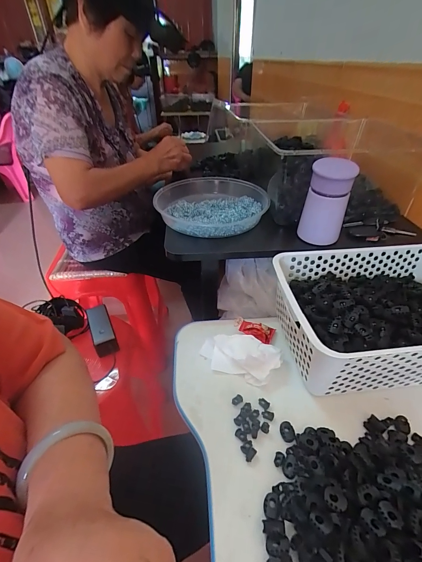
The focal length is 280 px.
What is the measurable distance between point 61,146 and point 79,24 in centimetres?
38.1

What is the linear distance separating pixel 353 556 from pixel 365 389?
0.188 metres

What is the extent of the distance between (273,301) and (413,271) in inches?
10.23

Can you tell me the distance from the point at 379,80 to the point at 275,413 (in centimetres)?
86.7

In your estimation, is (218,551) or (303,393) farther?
(303,393)

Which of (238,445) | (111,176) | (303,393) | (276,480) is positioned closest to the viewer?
(276,480)

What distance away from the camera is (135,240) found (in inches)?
34.43

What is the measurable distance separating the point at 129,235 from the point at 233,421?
658mm

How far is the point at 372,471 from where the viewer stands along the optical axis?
0.294 m

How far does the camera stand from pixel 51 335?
320 mm

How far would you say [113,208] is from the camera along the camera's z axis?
823 mm

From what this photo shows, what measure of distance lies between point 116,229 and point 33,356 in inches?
23.43

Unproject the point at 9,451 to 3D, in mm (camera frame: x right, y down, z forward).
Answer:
(-153, 129, 214)

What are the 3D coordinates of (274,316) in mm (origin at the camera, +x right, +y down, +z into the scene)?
(115, 65, 515)

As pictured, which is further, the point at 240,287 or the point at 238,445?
the point at 240,287

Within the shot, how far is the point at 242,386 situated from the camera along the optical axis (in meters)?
0.400

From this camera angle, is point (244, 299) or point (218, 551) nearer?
point (218, 551)

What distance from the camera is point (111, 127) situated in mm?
820

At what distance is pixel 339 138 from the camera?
2.715 ft

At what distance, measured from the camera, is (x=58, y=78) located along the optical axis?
0.665m

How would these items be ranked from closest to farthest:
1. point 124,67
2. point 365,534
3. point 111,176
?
1. point 365,534
2. point 111,176
3. point 124,67

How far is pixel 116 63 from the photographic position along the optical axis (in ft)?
2.526

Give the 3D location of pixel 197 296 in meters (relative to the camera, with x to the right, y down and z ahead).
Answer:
(-0.044, 0.053, 0.936)
